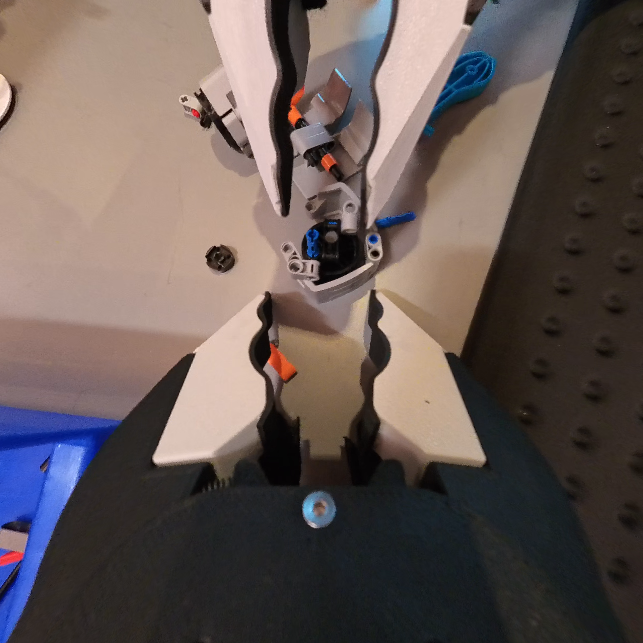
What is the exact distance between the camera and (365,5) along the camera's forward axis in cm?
19.5

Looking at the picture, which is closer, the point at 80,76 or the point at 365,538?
the point at 365,538

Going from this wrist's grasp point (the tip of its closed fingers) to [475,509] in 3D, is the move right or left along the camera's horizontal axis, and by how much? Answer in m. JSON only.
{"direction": "right", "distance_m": 0.030}

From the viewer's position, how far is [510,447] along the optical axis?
6.3 centimetres

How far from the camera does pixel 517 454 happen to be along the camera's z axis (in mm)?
62

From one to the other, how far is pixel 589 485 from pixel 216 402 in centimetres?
15.5

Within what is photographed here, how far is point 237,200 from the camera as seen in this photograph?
169mm

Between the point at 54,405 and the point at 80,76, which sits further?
the point at 80,76

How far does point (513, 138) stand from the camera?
17.0cm

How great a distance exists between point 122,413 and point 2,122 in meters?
0.223

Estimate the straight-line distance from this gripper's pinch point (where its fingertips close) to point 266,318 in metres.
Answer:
0.043

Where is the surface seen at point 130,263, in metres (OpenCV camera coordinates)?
(-0.116, -0.035, 0.164)

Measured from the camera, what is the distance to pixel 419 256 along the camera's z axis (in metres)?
0.158

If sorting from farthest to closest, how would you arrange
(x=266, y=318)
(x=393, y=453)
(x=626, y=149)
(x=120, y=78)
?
(x=120, y=78)
(x=626, y=149)
(x=266, y=318)
(x=393, y=453)

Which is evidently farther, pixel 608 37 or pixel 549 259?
pixel 608 37

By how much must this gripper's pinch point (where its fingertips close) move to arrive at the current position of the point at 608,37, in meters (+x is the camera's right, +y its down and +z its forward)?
(0.167, -0.150, 0.005)

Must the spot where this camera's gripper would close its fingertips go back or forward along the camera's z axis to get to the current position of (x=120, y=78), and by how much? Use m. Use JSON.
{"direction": "forward", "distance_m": 0.039}

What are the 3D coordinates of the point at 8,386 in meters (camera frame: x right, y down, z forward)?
(-0.177, 0.037, 0.152)

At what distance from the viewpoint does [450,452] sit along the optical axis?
0.204ft

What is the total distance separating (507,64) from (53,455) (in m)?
0.320

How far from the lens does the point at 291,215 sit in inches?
6.54

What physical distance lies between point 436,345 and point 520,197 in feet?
0.402

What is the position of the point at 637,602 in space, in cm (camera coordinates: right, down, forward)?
(12.4, 11.0, 10.6)

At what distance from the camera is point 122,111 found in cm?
18.5

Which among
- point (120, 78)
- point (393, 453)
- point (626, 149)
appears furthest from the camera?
point (120, 78)

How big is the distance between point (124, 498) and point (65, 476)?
0.064m

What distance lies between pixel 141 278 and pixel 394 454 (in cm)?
16.8
